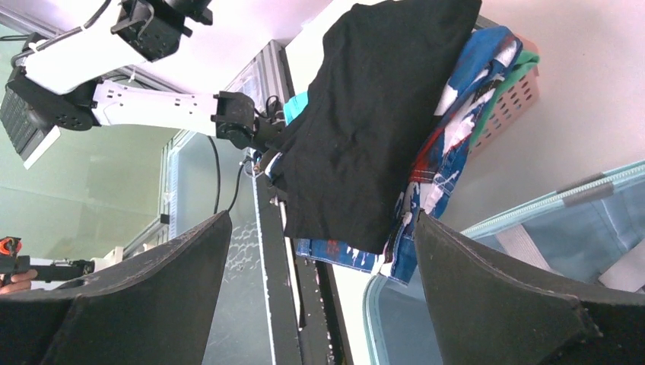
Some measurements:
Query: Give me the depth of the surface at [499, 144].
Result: 39.9 centimetres
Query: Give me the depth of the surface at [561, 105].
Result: 36.7 centimetres
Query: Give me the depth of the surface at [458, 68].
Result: 30.1 centimetres
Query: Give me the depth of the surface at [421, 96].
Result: 29.9 centimetres
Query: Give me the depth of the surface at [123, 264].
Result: 8.8 centimetres
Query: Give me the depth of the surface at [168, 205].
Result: 96.4 centimetres
